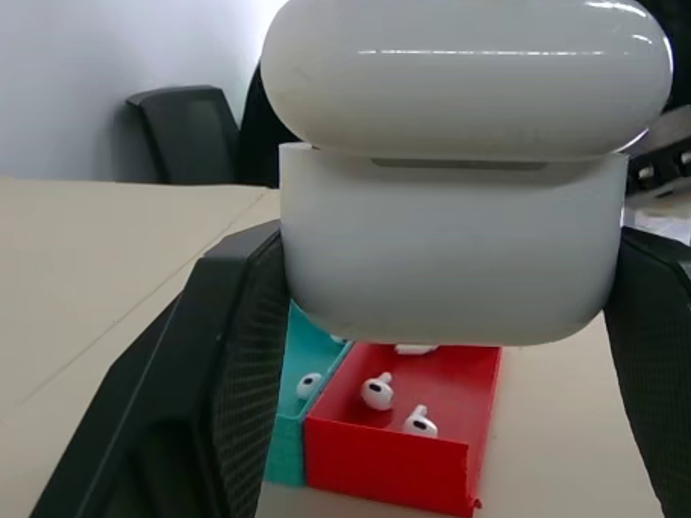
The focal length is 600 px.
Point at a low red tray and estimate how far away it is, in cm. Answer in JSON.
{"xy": [361, 455], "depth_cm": 26.0}
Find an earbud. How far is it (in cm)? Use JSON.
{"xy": [378, 391], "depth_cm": 32.1}
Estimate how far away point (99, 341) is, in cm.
41.9
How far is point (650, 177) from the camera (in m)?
0.152
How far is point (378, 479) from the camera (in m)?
0.263
